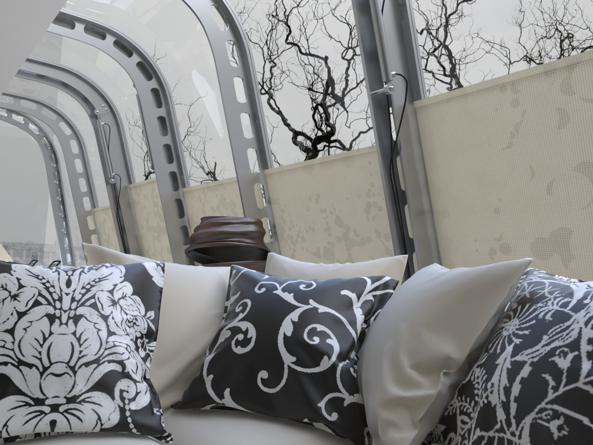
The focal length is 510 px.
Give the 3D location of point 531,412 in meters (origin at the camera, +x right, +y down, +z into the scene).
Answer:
(0.43, 0.35, 0.94)

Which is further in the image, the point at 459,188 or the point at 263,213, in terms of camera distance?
the point at 263,213

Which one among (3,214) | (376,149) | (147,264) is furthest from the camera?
(3,214)

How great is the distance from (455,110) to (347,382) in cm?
194

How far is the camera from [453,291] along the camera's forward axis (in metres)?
1.26

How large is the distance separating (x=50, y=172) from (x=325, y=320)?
28.7ft

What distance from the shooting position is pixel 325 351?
1398 millimetres

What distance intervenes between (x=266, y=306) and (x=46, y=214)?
8.91m

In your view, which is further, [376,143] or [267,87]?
[267,87]

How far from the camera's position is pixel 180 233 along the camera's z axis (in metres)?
5.60

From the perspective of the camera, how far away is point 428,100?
2929 mm

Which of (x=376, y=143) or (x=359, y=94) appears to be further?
(x=359, y=94)

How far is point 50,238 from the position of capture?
30.7 feet

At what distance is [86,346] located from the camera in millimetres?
1250

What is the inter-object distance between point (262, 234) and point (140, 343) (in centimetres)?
194

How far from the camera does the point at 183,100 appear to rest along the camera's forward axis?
5254 mm

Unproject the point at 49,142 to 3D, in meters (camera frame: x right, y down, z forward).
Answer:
(-4.28, -1.39, 8.90)

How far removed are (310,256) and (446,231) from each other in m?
1.31

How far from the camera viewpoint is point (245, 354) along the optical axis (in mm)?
1438

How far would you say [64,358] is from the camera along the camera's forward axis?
1216 mm

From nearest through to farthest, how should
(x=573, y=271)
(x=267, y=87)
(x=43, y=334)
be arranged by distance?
(x=43, y=334) < (x=573, y=271) < (x=267, y=87)

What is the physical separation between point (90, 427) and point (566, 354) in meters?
1.03

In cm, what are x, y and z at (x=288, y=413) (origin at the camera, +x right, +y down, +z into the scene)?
(-2, 51, 136)
